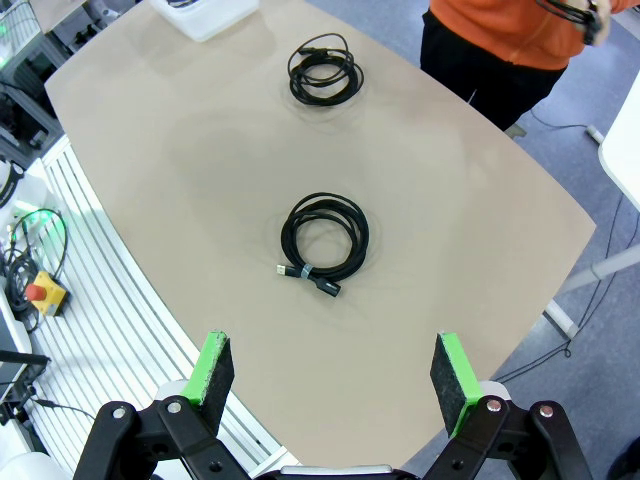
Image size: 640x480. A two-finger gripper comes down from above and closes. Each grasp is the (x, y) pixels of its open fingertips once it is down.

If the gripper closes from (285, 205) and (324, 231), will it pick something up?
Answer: Yes

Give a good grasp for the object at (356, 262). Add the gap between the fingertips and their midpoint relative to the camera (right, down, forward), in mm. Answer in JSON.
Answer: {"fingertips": [[342, 238], [374, 229]], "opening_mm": 48, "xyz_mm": [53, -20, 522]}

